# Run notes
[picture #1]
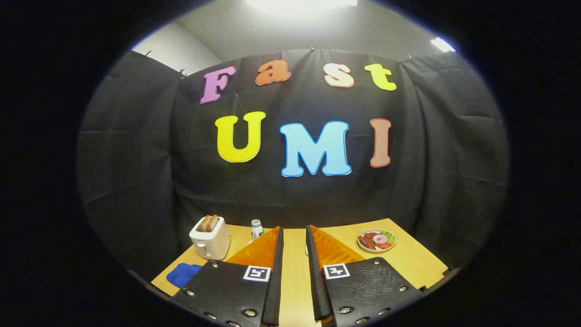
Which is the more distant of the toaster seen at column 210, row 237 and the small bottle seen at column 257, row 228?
The small bottle
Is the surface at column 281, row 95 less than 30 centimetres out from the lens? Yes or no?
No
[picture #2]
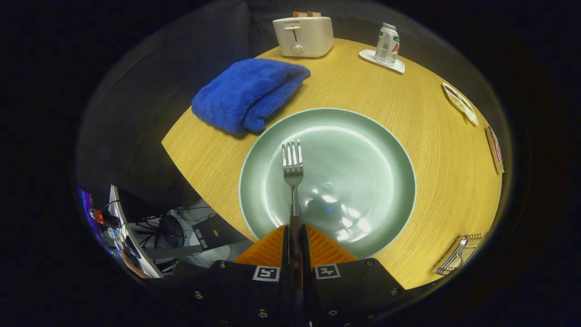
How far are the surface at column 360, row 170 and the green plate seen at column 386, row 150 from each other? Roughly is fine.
5 centimetres
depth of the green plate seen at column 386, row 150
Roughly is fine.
16 centimetres
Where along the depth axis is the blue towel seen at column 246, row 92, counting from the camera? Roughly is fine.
17 centimetres
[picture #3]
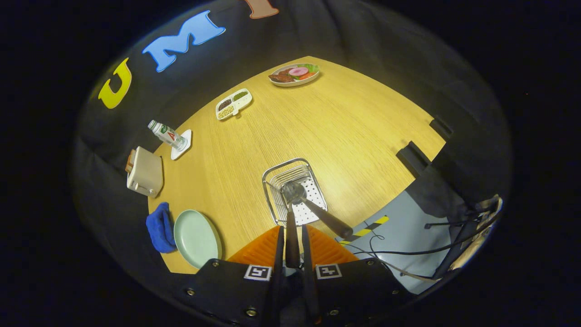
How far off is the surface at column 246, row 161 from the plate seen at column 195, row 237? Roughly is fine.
29 centimetres
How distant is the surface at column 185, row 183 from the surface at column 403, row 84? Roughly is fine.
86 centimetres
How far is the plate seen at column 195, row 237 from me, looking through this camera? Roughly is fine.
30 centimetres
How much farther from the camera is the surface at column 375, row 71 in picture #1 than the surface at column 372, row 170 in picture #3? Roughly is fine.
43 centimetres
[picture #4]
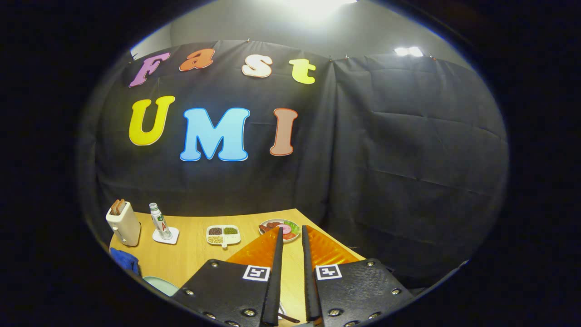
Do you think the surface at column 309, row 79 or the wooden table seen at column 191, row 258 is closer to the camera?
The wooden table seen at column 191, row 258
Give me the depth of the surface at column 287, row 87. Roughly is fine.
82 centimetres
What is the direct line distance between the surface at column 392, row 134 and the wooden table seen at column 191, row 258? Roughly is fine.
115 centimetres
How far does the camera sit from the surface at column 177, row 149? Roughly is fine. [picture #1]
82 centimetres
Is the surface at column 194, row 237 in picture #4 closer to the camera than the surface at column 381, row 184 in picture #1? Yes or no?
Yes
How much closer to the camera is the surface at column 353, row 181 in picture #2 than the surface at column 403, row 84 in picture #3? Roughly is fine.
15 centimetres
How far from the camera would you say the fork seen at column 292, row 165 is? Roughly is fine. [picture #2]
18 centimetres
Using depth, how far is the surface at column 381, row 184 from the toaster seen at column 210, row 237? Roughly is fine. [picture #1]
95 centimetres
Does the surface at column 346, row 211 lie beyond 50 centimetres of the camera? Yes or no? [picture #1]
Yes
